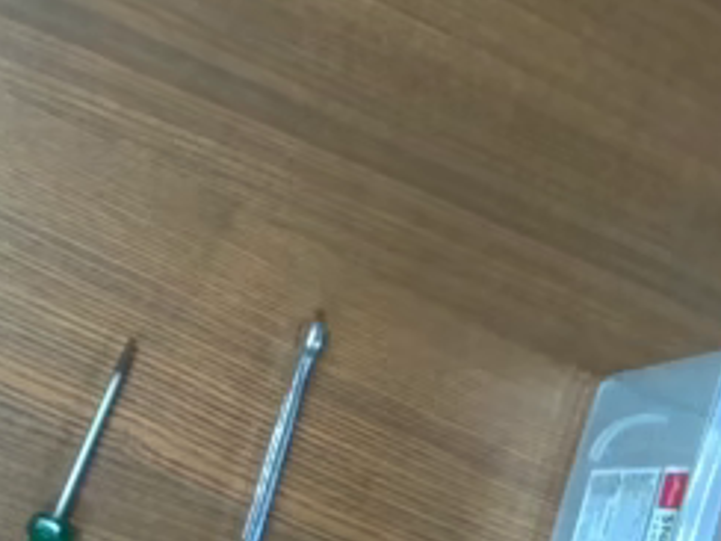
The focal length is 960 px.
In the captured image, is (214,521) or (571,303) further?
(571,303)

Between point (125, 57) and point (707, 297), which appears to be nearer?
point (125, 57)

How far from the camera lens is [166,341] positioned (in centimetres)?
34.2

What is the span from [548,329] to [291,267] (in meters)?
0.109

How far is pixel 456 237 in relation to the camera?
15.24 inches

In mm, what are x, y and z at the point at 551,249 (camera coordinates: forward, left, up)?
(400, -77, 8)

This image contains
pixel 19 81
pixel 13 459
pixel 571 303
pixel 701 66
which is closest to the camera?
pixel 13 459

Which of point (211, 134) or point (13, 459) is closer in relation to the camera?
point (13, 459)

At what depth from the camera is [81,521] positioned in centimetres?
32.1

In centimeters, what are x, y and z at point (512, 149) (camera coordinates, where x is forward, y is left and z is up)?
(40.2, -6.2, 5.0)

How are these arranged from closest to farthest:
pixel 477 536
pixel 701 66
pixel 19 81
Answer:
pixel 19 81, pixel 477 536, pixel 701 66

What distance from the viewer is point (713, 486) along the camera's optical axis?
28.9 cm

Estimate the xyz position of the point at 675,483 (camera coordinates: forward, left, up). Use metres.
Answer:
(0.304, -0.097, -0.066)

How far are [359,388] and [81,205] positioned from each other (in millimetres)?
123

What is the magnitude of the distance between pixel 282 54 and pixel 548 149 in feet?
0.388

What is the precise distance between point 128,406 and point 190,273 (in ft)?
0.174

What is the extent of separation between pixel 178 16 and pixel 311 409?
6.20 inches

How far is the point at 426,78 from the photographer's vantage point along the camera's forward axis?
39.5cm

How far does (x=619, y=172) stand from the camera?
41.7cm

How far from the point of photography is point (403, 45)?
394mm

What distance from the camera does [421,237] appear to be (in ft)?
1.252

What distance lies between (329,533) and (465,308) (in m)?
0.102

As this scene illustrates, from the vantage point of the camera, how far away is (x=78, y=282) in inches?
13.19
